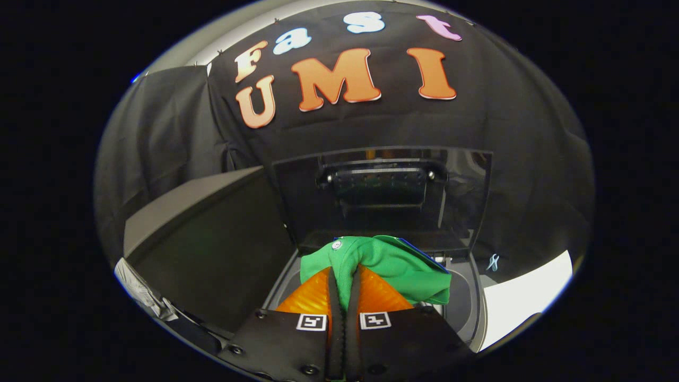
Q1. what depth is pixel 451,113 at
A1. ~20.6 inches.

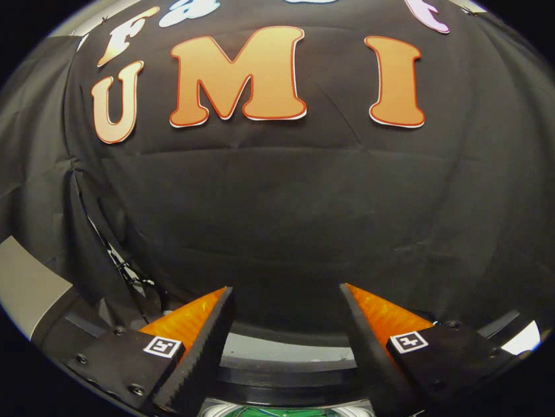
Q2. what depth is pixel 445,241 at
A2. ~22.2 inches.

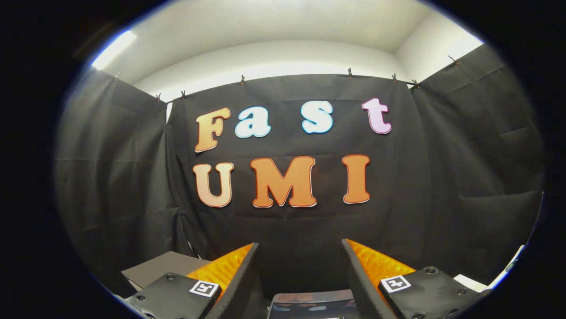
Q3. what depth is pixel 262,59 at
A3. ~54.9 inches.

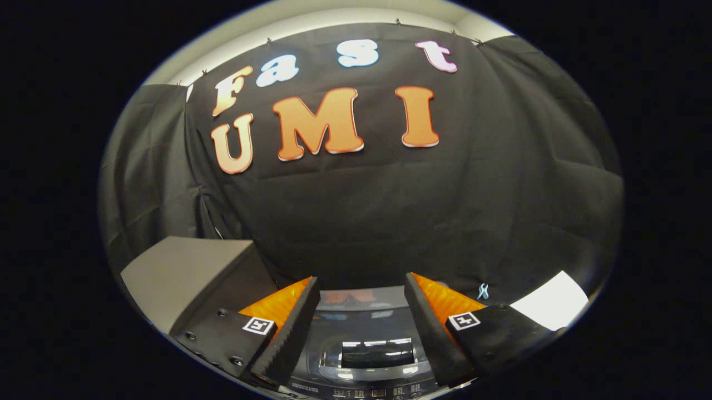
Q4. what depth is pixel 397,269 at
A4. ~34.8 inches.

